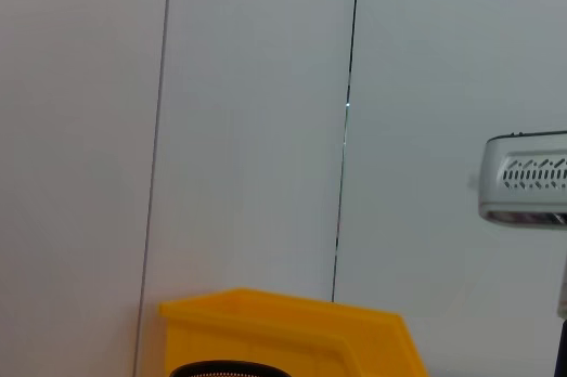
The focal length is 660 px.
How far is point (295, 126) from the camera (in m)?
0.864
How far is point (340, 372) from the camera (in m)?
0.517
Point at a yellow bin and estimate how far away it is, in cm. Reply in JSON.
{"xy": [355, 366], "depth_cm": 50.9}
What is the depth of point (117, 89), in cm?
59.2
